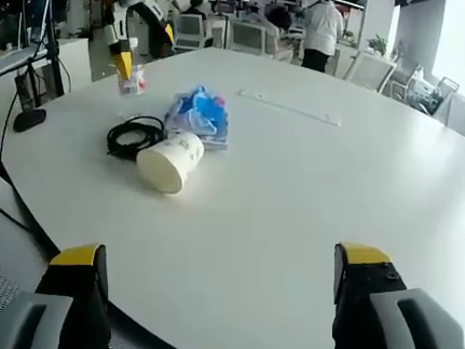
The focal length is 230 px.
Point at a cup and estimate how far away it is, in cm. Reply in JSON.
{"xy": [165, 163], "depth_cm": 28.5}
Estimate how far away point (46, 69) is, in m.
1.561
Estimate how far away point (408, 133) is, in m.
0.559
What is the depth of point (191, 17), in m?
2.633
